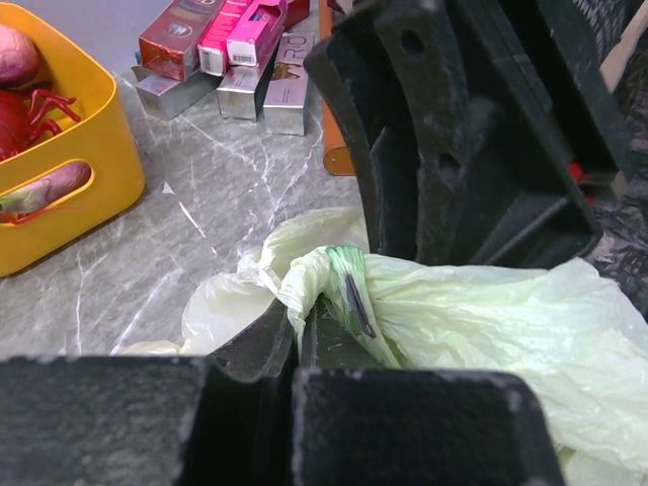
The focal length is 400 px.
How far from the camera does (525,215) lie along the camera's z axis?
0.12m

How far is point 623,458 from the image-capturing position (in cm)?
10.4

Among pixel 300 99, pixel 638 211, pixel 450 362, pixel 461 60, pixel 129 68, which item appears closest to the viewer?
pixel 461 60

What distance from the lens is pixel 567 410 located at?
0.11 metres

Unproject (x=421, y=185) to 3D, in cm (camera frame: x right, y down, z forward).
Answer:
(3.0, -1.8, 11.9)

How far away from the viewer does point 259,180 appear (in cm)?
43.8

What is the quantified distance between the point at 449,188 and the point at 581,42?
4.9 centimetres

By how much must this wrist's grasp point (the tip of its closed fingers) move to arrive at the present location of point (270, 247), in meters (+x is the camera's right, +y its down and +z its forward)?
(-0.014, -0.017, 0.004)

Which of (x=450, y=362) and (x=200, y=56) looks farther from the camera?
(x=200, y=56)

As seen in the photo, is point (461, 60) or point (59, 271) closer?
point (461, 60)

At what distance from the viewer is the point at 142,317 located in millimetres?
335

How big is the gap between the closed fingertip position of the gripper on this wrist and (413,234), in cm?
4.7

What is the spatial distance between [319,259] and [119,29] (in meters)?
0.62

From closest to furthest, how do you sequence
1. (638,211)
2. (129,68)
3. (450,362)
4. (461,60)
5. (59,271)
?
(461,60) → (450,362) → (638,211) → (59,271) → (129,68)

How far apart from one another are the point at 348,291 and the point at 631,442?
0.277 ft

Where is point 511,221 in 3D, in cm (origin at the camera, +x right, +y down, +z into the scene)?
(5.9, -0.8, 12.3)

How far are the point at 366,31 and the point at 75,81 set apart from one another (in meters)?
0.46

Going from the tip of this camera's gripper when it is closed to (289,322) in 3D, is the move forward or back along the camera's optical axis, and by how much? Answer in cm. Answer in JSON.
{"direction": "back", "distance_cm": 4.6}

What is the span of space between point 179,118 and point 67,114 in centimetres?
12.4

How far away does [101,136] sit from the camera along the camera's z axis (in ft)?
1.08

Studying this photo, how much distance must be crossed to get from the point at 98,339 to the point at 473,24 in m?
0.34

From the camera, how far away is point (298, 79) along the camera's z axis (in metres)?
0.49

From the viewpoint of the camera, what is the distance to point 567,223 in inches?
4.95

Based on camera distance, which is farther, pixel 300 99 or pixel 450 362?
pixel 300 99

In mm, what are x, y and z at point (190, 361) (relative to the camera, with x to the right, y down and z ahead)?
(-12, 11, 36)

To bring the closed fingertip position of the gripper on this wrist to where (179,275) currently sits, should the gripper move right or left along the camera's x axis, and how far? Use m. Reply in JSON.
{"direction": "left", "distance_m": 0.125}

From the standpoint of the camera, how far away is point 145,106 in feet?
1.67
